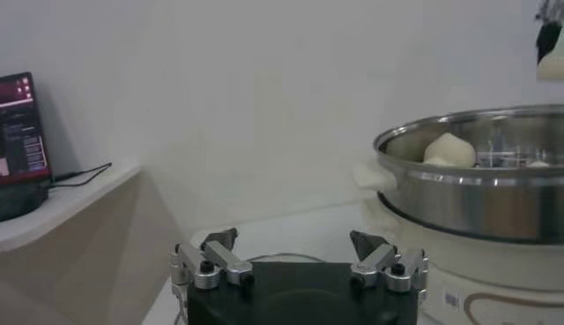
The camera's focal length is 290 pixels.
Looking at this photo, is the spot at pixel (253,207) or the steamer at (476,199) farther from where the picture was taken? the spot at pixel (253,207)
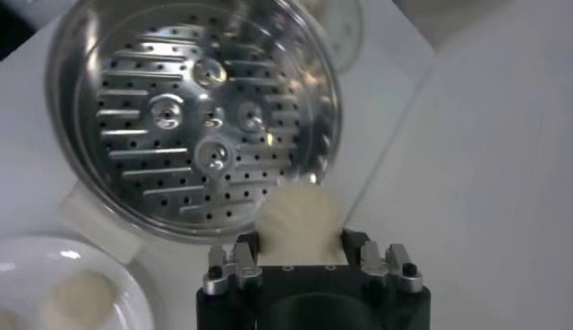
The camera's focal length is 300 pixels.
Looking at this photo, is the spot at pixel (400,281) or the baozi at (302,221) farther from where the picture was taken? the baozi at (302,221)
